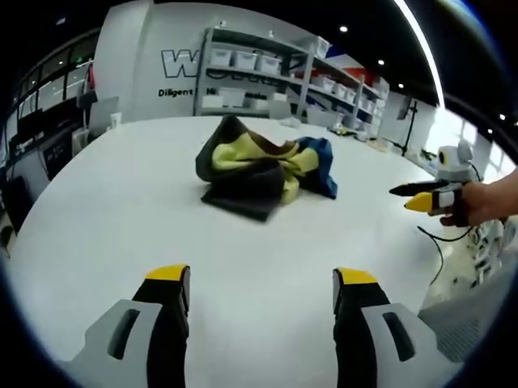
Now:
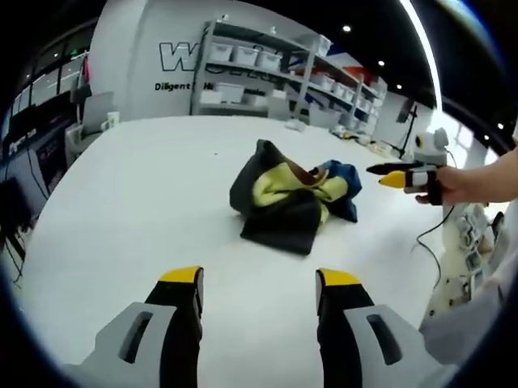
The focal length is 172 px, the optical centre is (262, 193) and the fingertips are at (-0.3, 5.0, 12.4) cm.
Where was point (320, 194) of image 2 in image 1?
[288, 165]
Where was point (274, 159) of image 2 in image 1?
[237, 129]
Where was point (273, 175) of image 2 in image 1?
[236, 144]
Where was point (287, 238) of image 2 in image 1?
[247, 203]
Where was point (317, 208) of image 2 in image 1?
[281, 177]
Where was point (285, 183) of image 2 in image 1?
[247, 152]
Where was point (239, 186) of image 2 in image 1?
[203, 154]
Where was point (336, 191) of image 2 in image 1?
[306, 163]
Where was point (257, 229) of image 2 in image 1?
[220, 196]
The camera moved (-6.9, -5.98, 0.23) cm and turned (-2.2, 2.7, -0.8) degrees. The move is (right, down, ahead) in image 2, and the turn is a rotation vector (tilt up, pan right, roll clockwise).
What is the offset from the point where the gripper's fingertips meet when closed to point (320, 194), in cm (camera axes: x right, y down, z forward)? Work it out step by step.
Same point in image 1: (288, 165)
Lens distortion: small
With the camera's turn undone = (288, 165) rotated by (2.2, -2.7, 0.8) degrees = (280, 159)
Shift in x = 280 - 320 = -40 px
Pixels from centre = 280 - 262 = 18 px
Depth = (focal length * move right - pixels from centre * move ahead) / shift = (172 * (-6.9) - 18 * 0.23) / (-40) = (-1186.8 - 4.14) / (-40) = -1190.94 / (-40) = 29.8 cm
Right of the camera ~ 10.4 cm
Down from the camera ~ 0.2 cm
From the fingertips = (right, down, depth) - fingertips = (10.4, 0.2, 29.8) - (-0.3, 5.0, 12.4) = (10.7, -4.8, 17.4) cm
Is that point where the fingertips would close? no
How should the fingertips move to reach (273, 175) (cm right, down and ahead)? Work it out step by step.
Same point in image 1: (236, 144)
Lens distortion: small
With the camera's turn undone = (236, 144) rotated by (2.2, -2.7, 0.8) degrees = (228, 136)
Shift in x = 228 - 273 = -45 px
Pixels from centre = 228 - 262 = -34 px
Depth = (focal length * move right - pixels from centre * move ahead) / shift = (172 * (-6.9) - (-34) * 0.23) / (-45) = (-1186.8 - (-7.82)) / (-45) = -1178.98 / (-45) = 26.2 cm
Right of the camera = (x - centre x) * depth / focal length = (273 - 262) * 26.2 / 172 = 1.7 cm
Down from the camera = (y - centre y) * depth / focal length = (175 - 193) * 26.2 / 172 = -2.7 cm
From the fingertips = (right, down, depth) - fingertips = (1.7, -2.7, 26.2) - (-0.3, 5.0, 12.4) = (2.0, -7.7, 13.8) cm
Is that point where the fingertips would close? no
